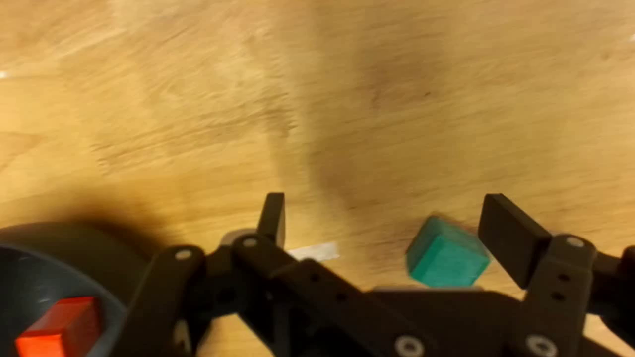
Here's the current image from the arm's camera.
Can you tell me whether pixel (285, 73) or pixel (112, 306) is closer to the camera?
That would be pixel (285, 73).
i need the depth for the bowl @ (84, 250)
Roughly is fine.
I'd estimate 202 millimetres.
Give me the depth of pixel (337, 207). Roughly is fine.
Around 227 millimetres.
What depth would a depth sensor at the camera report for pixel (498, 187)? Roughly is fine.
209 millimetres, roughly.
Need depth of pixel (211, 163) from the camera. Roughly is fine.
Its depth is about 228 millimetres.
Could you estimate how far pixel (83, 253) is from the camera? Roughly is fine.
Maybe 200 millimetres.
